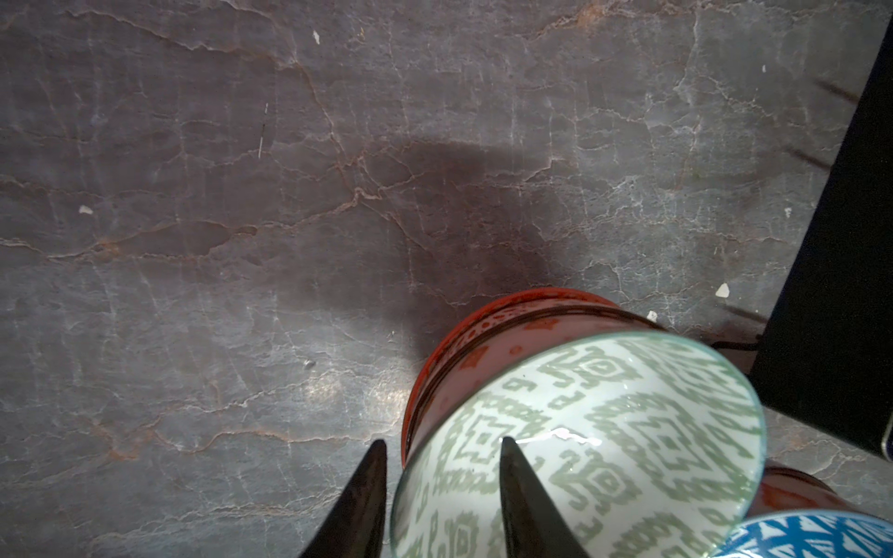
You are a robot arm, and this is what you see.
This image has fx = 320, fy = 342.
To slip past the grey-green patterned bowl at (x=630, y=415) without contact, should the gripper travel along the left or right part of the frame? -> left
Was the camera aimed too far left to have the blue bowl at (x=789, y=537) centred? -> yes
